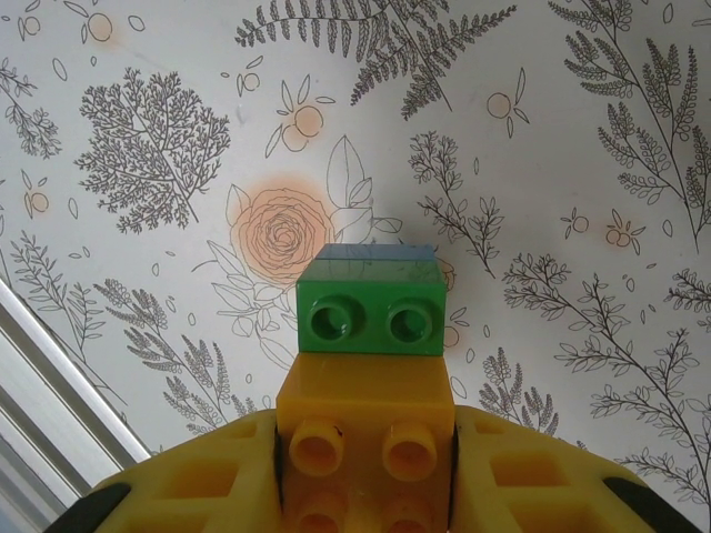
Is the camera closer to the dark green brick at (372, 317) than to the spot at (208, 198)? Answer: yes
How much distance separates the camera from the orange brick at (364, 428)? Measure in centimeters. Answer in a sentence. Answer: It's 7.7 centimetres away.
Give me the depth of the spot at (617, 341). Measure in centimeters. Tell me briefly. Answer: About 16.7 centimetres.
